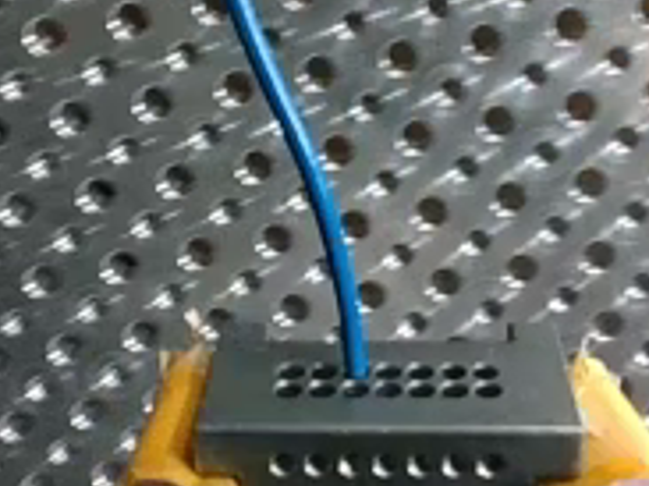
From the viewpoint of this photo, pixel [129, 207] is 26.7 centimeters away.
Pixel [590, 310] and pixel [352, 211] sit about 6.8 centimeters from each other.
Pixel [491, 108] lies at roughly 25.8 centimeters from the camera.
